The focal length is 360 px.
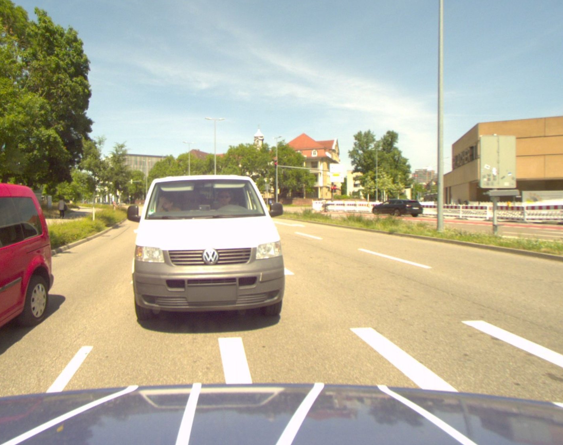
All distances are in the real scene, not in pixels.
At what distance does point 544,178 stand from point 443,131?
22.6 metres

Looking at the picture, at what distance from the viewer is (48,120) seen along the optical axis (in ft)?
80.0

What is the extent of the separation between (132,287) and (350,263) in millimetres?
6746

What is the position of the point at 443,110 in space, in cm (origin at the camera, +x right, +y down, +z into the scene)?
(558, -411, 1476)

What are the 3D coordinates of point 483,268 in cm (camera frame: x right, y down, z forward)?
(417, 97, 925)

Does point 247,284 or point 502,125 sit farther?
point 502,125

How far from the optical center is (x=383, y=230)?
677 inches

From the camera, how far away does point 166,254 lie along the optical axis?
3909mm

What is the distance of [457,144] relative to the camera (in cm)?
4423

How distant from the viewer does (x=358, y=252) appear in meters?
11.6

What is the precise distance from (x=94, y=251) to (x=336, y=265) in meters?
7.86

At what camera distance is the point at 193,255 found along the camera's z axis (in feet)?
12.8

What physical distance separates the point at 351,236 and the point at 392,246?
310 centimetres

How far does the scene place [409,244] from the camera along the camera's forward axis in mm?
13524

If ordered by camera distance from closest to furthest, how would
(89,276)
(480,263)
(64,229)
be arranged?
1. (89,276)
2. (480,263)
3. (64,229)

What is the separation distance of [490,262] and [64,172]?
31.8 m

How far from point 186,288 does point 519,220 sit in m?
27.7

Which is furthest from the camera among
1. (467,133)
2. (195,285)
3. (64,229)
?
(467,133)

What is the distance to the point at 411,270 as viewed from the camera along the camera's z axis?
8.83m

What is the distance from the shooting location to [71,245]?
12.1 metres

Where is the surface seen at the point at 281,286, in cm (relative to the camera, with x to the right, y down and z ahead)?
(-7, 72, 422)

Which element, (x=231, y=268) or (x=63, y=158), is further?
(x=63, y=158)

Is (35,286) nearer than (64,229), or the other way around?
(35,286)
